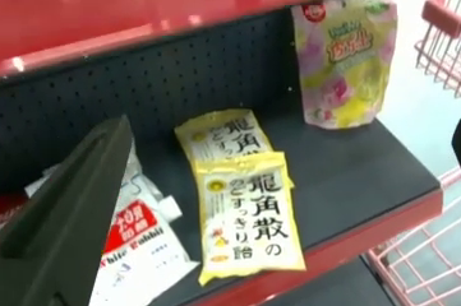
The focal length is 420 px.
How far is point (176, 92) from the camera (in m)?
0.650
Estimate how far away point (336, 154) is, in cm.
66.3
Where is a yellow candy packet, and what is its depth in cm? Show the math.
Pixel: (252, 244)
Endpoints: (201, 223), (292, 209)
Size in pixels = √((292 - 201)² + (223 - 209)²) = 92 px
Physical size ≈ 12.2 cm
Depth = focal length × physical size / size in pixels = 420 × 12.2 / 92 = 55.7 cm
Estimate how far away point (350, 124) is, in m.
0.689
